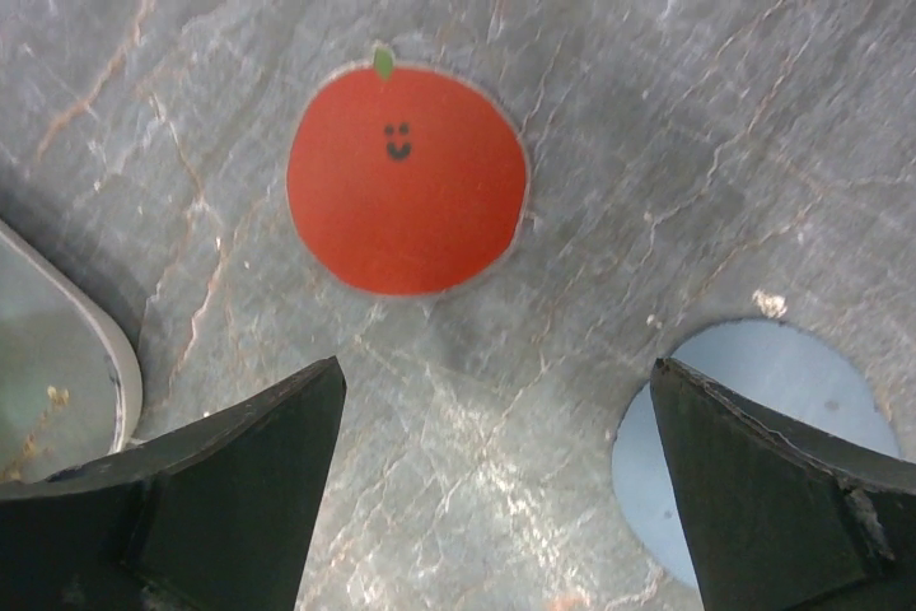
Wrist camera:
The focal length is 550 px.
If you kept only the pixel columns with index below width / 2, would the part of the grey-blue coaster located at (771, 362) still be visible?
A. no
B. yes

A. no

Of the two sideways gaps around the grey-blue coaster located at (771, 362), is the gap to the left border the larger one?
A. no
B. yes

B. yes

